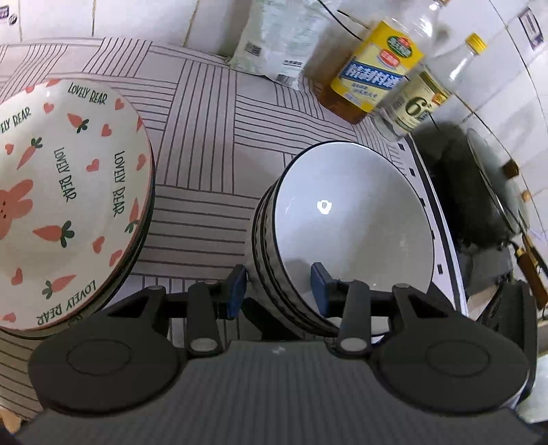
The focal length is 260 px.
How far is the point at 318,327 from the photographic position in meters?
0.13

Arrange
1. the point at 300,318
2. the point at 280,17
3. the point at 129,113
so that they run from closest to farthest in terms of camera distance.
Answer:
the point at 300,318 < the point at 129,113 < the point at 280,17

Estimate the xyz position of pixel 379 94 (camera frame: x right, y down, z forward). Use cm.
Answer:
(14.4, -17.0, 30.7)

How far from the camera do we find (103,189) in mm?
153

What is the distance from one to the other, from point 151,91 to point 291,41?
6.81 inches

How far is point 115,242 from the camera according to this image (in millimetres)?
130

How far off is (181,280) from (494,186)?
0.53m

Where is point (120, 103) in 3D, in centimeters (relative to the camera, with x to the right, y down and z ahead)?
(-12.1, -8.8, 15.8)

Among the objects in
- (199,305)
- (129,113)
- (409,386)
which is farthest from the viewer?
(129,113)

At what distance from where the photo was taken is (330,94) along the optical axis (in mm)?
331

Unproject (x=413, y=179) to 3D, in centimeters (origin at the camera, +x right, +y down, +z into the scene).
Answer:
(23.4, -6.3, 38.8)

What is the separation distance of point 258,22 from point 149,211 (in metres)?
0.24

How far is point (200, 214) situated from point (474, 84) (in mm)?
578

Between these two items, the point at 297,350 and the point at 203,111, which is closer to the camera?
the point at 297,350

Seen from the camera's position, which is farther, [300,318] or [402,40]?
[402,40]

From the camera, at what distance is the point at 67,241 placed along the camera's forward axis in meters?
0.13

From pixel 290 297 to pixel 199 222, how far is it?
0.357 ft

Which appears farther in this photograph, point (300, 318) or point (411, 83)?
point (411, 83)

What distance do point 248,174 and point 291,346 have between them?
199 millimetres

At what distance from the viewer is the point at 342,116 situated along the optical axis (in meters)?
0.35

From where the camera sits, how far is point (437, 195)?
1.431 ft

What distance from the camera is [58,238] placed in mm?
128

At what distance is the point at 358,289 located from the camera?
92 mm
